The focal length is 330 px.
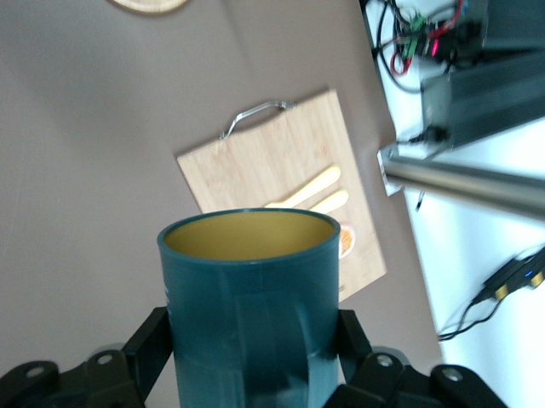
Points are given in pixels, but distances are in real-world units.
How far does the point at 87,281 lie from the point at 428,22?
62.0cm

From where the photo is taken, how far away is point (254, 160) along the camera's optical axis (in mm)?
446

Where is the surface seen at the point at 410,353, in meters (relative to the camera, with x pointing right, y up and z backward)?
(0.288, -0.309, -0.696)

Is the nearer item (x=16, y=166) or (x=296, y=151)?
(x=16, y=166)

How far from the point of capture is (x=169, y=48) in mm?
391

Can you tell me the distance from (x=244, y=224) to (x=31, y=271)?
14.25 inches

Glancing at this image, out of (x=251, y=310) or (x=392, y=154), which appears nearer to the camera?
(x=251, y=310)

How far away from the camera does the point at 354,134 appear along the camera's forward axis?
0.511 metres

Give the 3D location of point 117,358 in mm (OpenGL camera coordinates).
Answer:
(-54, -51, -111)

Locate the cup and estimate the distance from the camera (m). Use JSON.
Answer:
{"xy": [249, 298], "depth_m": 0.105}

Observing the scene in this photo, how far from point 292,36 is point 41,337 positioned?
50.8 centimetres

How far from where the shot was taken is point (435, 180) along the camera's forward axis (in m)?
0.442

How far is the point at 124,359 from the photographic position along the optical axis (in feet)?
0.365

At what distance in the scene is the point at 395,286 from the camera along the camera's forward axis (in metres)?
0.628

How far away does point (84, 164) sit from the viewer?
0.387m

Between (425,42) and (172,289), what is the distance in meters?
0.537

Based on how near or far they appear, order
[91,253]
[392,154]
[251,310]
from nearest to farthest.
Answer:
1. [251,310]
2. [91,253]
3. [392,154]

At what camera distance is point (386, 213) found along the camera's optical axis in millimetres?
573
